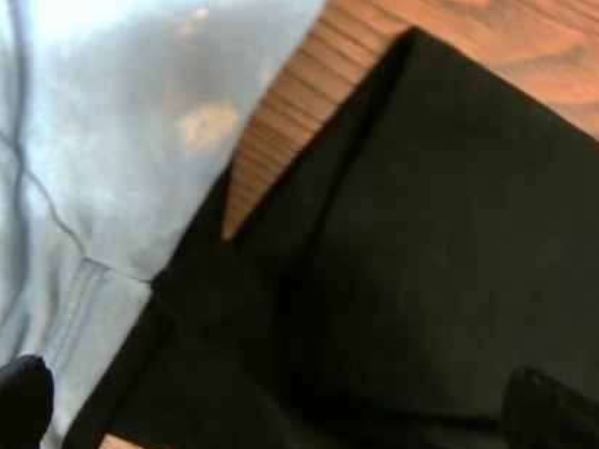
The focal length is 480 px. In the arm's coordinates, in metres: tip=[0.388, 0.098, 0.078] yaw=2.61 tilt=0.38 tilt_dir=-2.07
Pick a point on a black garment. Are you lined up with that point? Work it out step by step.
Black garment: at (459, 250)
Going straight down, the gripper lands at: (280, 287)
Gap right in the image ~ 0.067 m
Gap up in the image ~ 0.015 m
Image right, in the arm's axes = (cos(yaw), sin(yaw)) = (cos(2.61), sin(2.61)) = (-0.862, 0.507)
Image up, in the arm's axes = (-sin(yaw), cos(yaw)) = (-0.507, -0.862)
Move = gap right * image right + gap up * image up = 0.067 * (-0.862, 0.507) + 0.015 * (-0.507, -0.862) = (-0.065, 0.021) m
New position = tip + move = (0.388, 0.098) + (-0.065, 0.021) = (0.323, 0.119) m
Distance to move = sqrt((-0.065)**2 + 0.021**2) = 0.068 m
Lined up (within 0.02 m)? 0.068 >= 0.02, so no
